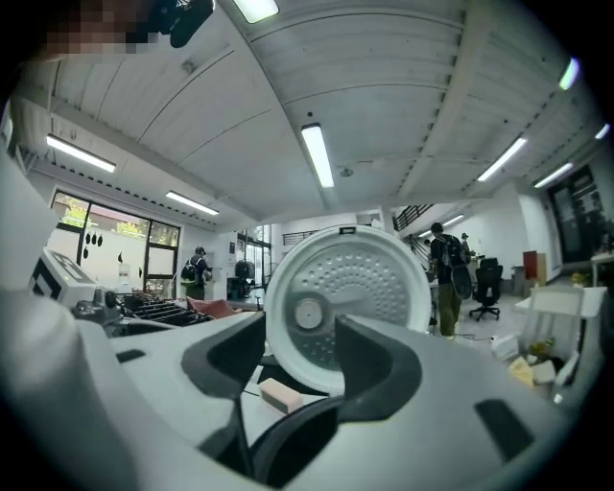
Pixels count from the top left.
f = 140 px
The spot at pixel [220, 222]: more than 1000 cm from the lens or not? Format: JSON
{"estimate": false}
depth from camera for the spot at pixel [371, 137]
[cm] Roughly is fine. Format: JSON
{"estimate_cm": 161}
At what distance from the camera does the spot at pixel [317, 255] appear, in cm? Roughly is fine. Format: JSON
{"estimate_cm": 23}
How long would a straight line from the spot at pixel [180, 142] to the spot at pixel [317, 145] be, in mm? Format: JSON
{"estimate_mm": 1808}
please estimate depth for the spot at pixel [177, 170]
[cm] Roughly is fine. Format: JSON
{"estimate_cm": 181}
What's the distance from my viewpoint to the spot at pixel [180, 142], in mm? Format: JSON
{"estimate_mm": 1374}
